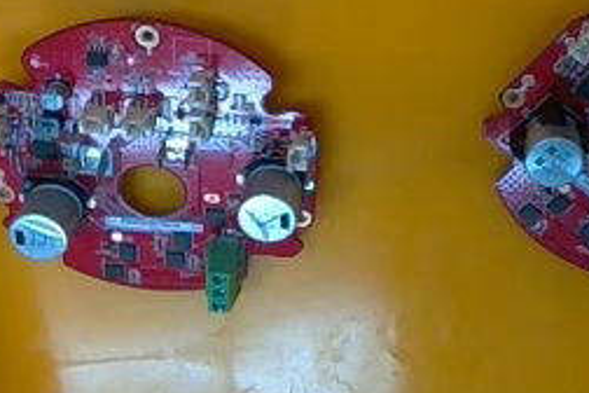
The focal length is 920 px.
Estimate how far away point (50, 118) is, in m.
0.249
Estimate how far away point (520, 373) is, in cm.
29.6
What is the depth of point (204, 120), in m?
0.249
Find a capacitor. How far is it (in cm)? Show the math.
Position in the image: (47, 221)
Endpoints: (28, 255), (65, 182)
Apparent span = sqrt((65 - 28)**2 + (255 - 182)**2) = 82 px
Real span ~ 2.1 cm
Depth = focal length * real span / apparent span = 920 * 2.1 / 82 = 23.6 cm
